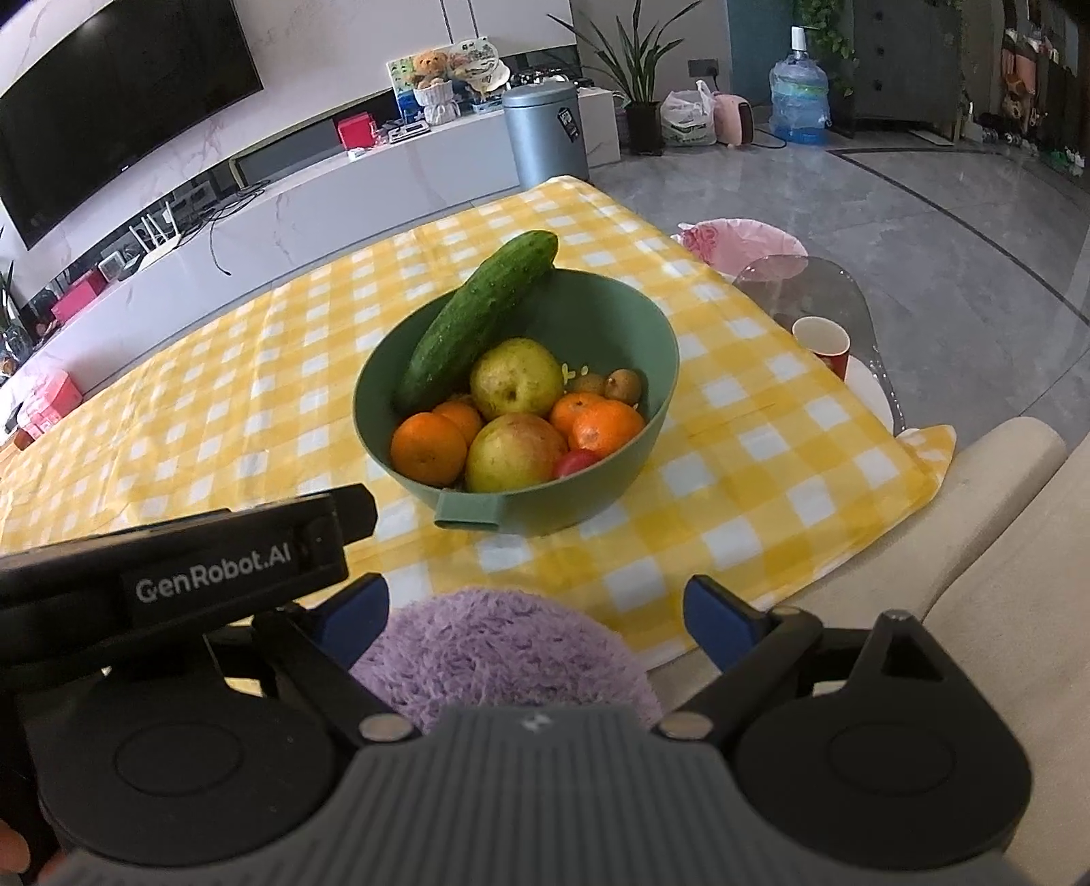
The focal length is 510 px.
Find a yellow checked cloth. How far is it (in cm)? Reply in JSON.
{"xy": [770, 478], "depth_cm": 29.8}
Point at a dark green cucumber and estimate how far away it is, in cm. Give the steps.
Pixel: (463, 330)
Edge pixels: (448, 301), (493, 336)
Span in the image = √((493 − 448)² + (336 − 301)²) = 57 px
Actual span ≈ 3.8 cm
Depth = focal length × actual span ÷ span in the image = 510 × 3.8 ÷ 57 = 34.0 cm
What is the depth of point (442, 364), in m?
0.33
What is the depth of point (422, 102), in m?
1.47
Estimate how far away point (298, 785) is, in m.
0.04
